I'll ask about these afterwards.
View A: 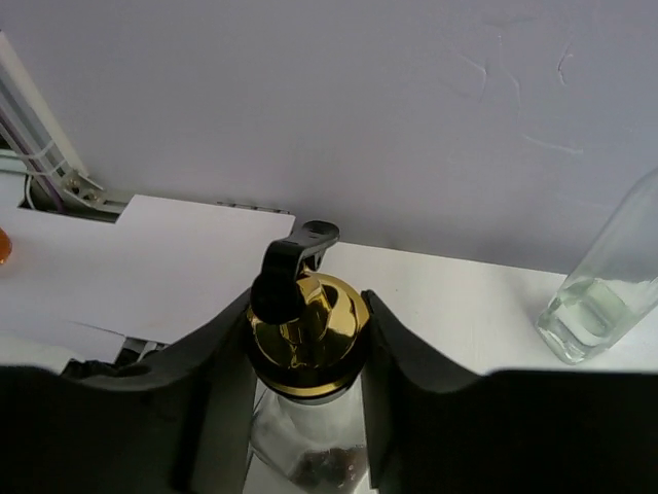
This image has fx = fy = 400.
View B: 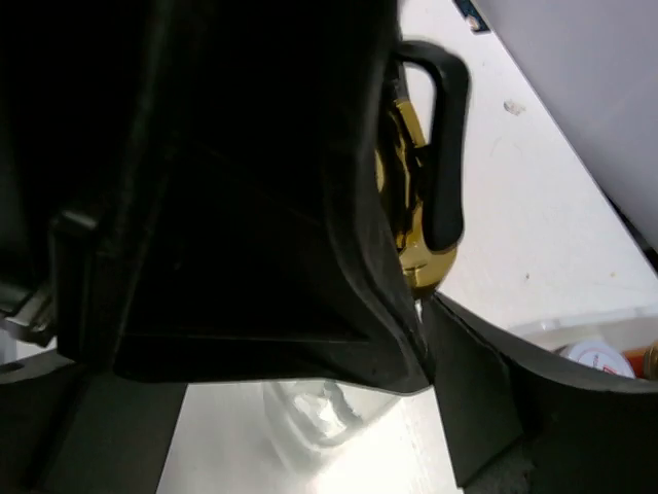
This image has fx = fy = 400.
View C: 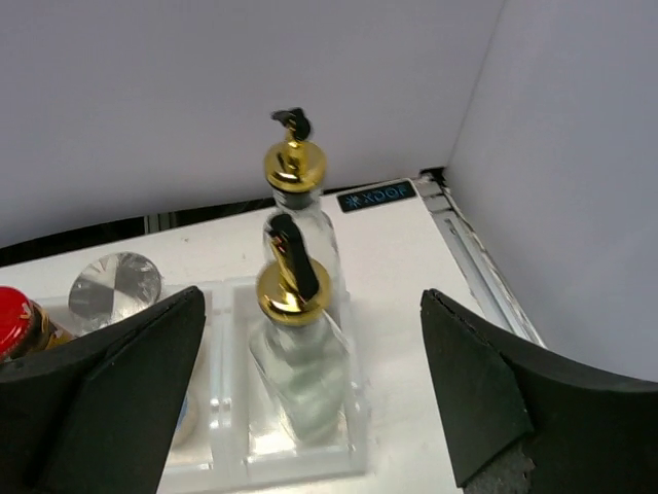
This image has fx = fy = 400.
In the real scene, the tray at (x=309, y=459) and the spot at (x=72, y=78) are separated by 41.4 cm, point to point.
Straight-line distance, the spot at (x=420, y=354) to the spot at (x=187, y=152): 35.9 cm.
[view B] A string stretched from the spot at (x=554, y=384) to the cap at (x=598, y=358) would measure 33.2 cm.
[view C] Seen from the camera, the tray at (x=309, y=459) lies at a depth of 35.4 cm.
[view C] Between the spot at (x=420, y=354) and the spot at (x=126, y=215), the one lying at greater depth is the spot at (x=126, y=215).
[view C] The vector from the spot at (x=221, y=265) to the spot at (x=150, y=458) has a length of 40.9 cm.
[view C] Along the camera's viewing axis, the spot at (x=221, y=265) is 50.3 cm out.
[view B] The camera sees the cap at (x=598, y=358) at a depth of 33.1 cm.
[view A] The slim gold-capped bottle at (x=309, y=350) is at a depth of 10.8 cm.
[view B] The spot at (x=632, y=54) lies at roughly 48.3 cm from the camera.
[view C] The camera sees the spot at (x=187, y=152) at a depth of 48.2 cm.
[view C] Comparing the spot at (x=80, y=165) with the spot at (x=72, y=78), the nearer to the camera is the spot at (x=72, y=78).
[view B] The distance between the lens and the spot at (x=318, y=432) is 37.0 cm.
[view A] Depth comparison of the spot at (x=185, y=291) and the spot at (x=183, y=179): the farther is the spot at (x=183, y=179).
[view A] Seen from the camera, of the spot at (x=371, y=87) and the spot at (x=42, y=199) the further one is the spot at (x=42, y=199).
